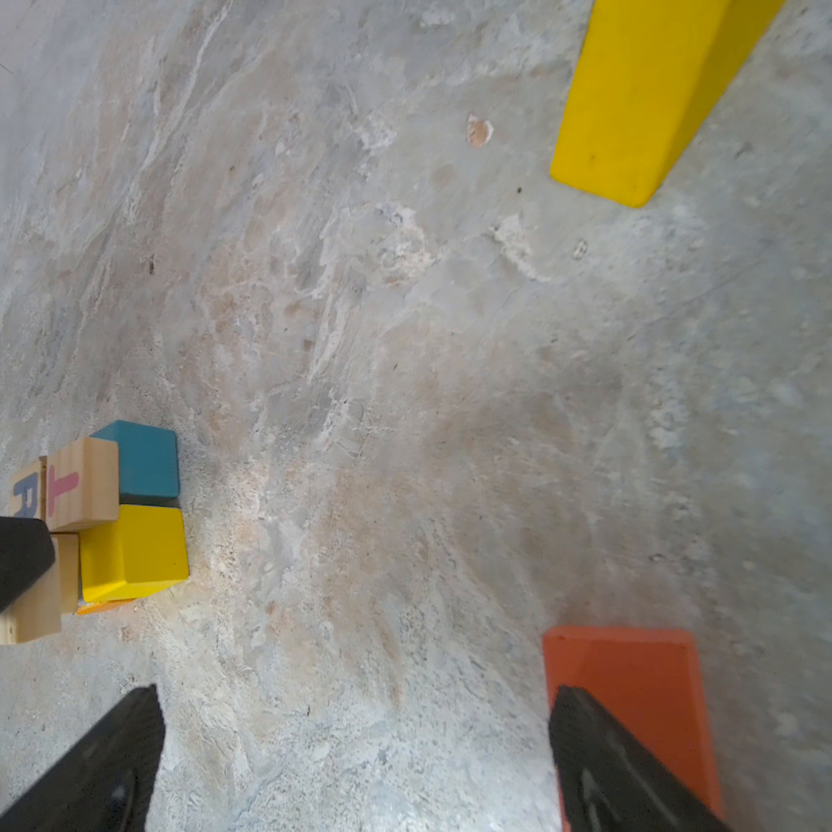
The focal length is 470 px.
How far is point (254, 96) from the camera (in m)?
0.220
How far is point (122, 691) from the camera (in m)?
0.217
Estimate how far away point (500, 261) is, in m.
0.142
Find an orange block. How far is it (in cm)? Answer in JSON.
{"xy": [638, 668], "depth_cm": 9.8}
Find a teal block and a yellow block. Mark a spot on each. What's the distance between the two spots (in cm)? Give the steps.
Teal block: pixel (148, 446), depth ≈ 20.4 cm
Yellow block: pixel (665, 53), depth ≈ 10.3 cm
Offset across the image ≈ 17.8 cm
Depth offset = 20.4 - 10.3 = 10.1 cm
Straight-line distance = √(offset across the image² + depth offset²) = √(17.8² + 10.1²) = 20.5 cm
